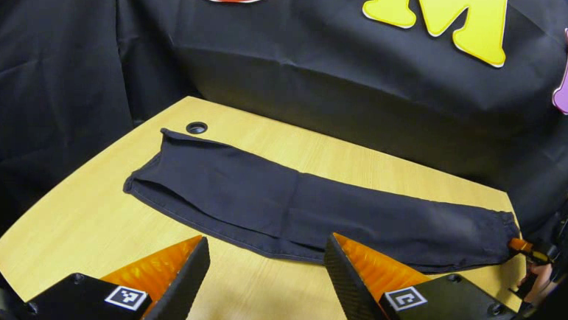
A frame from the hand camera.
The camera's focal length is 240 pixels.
How far from the camera would you say the point at <370, 10> is?
Answer:
36.7 centimetres
In terms of depth, which comes first from the camera: the point at <325, 172> or the point at <237, 95>?
Answer:
The point at <325, 172>
Is the point at <346, 35> more in the foreground than the point at <167, 12>?
Answer:
Yes
